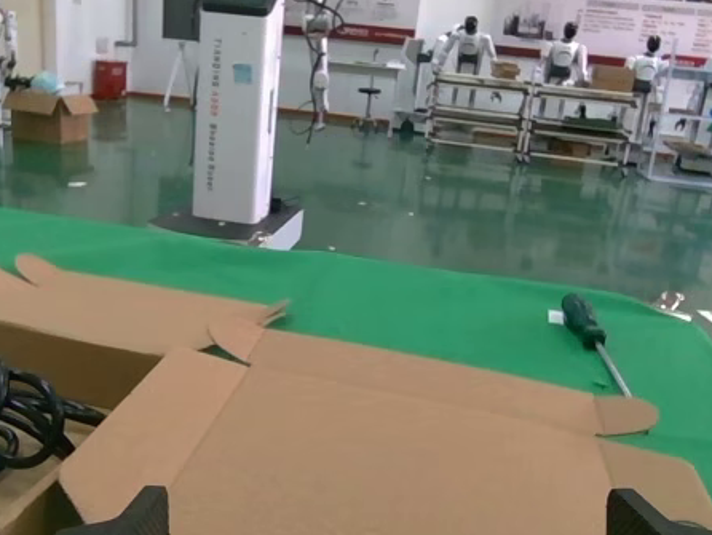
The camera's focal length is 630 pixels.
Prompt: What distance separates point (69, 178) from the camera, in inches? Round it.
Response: Roughly 160 inches.

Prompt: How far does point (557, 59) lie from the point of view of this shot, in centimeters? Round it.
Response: Roughly 561 centimeters.

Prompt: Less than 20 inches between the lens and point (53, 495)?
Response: Yes.

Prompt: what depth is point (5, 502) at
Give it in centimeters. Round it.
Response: Roughly 37 centimeters.

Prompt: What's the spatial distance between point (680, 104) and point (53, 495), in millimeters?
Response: Roughly 6509 millimeters.

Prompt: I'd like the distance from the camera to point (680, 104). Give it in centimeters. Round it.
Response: Roughly 576 centimeters.

